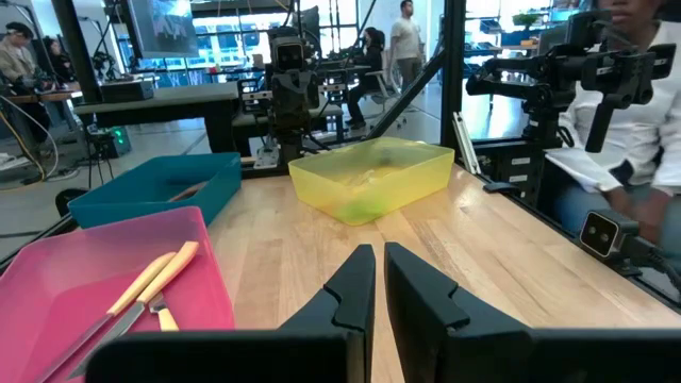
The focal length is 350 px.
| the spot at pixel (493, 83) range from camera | 742mm |
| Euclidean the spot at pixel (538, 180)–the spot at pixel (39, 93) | 5001mm |
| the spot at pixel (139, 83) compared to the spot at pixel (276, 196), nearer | The spot at pixel (276, 196) |
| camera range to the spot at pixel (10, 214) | 2877mm |
